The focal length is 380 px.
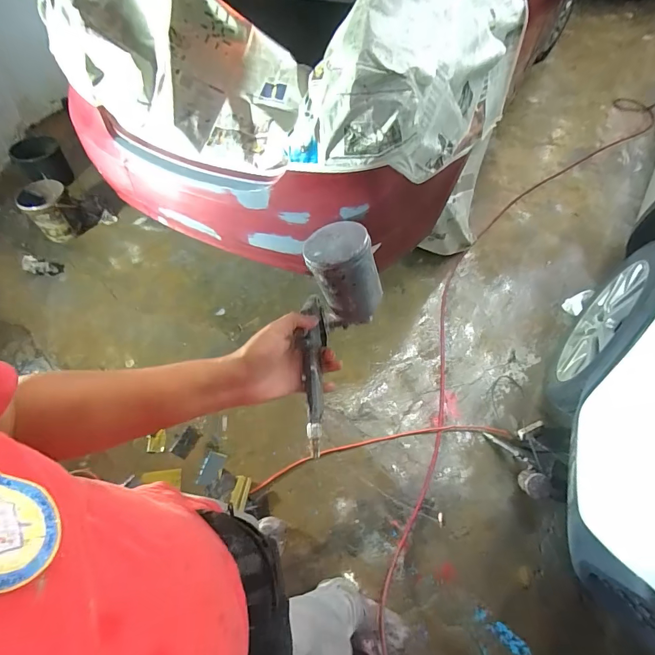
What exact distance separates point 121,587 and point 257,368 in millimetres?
222

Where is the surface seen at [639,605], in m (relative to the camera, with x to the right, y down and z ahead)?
(0.615, 0.548, 0.759)

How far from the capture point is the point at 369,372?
1686 mm

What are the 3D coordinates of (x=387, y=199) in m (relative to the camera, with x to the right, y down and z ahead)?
(0.184, -0.389, 1.170)

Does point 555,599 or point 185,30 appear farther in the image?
point 185,30

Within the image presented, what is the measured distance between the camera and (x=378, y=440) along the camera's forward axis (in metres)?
1.458

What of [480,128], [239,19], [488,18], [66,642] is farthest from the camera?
[480,128]

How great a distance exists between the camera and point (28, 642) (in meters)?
0.204

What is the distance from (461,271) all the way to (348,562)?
4.621 ft

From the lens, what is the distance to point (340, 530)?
130.3cm

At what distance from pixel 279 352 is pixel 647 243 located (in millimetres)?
1502

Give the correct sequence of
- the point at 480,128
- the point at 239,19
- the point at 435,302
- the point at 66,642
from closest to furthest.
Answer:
1. the point at 66,642
2. the point at 239,19
3. the point at 480,128
4. the point at 435,302

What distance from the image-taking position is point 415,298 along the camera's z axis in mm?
1857

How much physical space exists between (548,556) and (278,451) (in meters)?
0.965

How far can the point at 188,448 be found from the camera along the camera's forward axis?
1444 millimetres

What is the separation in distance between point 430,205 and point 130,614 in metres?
1.490

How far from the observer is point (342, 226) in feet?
1.520

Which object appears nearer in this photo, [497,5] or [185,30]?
[497,5]

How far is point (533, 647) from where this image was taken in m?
1.157

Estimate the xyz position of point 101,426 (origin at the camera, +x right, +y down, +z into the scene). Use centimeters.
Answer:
(-24.3, 10.7, 41.3)

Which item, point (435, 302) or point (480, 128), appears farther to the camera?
point (435, 302)

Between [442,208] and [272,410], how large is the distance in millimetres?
1072

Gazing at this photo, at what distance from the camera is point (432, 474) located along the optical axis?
1417mm
